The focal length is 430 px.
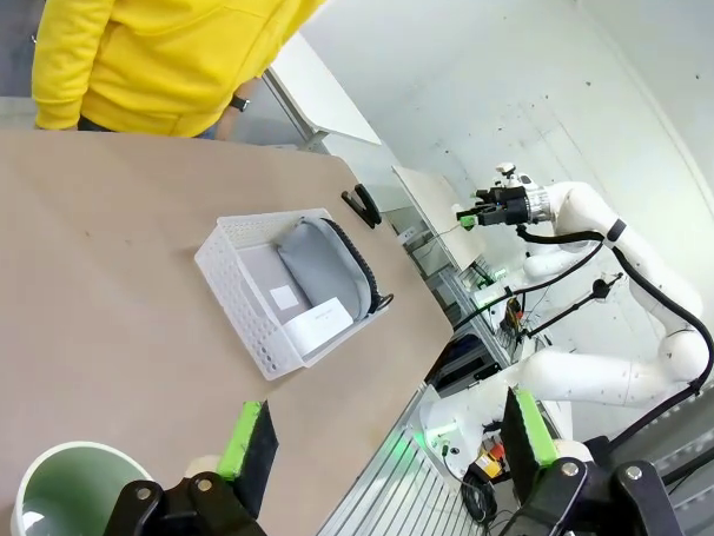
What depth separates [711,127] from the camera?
7.294 ft

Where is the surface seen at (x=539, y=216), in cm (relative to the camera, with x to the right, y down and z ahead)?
(42.4, -12.2, 92.9)

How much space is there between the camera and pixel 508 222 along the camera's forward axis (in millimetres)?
956

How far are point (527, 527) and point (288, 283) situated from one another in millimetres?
621

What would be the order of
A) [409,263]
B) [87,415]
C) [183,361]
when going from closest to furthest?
[87,415], [183,361], [409,263]

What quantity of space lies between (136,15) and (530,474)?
2.145 feet

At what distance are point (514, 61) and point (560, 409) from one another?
265.7 centimetres

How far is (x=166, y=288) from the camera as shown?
0.479 m

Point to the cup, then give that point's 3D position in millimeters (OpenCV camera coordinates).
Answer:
(73, 500), at (-204, 166, 225)

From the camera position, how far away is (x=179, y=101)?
630mm

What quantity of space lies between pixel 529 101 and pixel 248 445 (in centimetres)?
356.5

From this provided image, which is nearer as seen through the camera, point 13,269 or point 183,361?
point 13,269

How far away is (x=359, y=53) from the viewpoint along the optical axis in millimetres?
2703

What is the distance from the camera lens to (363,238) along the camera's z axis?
99.9 centimetres

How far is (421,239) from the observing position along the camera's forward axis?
2.283 metres

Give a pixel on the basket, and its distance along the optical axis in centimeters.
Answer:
[232,311], 52.6 centimeters

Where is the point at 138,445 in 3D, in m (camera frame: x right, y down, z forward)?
(-0.208, 0.169, 0.345)

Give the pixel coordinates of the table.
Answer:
[85, 292]

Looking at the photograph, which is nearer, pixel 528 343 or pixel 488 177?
pixel 528 343

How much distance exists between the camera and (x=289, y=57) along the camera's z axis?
1.426 meters
